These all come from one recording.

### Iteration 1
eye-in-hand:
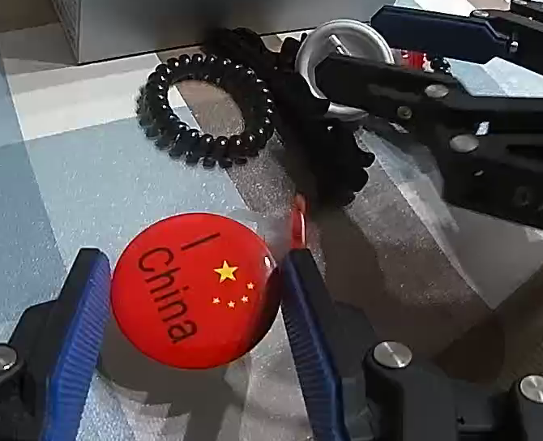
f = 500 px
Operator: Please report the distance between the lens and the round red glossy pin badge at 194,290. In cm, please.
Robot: 11.9cm
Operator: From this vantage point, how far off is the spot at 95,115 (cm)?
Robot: 17.0cm
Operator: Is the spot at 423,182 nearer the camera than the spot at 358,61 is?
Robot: no

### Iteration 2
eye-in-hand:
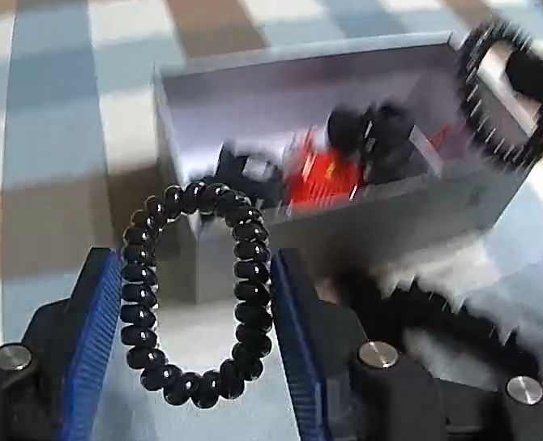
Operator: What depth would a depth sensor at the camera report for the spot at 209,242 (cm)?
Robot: 18.4cm
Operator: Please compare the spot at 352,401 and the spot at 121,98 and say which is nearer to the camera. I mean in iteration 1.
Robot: the spot at 352,401
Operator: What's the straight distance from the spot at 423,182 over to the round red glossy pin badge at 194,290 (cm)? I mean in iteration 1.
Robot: 12.2cm
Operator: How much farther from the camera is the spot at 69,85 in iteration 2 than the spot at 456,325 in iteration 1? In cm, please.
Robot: 13.7cm
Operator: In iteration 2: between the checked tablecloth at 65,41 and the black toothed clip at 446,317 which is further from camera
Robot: the checked tablecloth
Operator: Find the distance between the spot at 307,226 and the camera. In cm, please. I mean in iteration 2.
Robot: 19.8cm
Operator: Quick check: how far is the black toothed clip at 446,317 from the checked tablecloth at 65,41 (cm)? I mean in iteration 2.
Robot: 31.4cm
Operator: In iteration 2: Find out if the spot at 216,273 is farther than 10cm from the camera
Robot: yes
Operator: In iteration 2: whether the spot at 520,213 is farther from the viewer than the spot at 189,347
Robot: yes
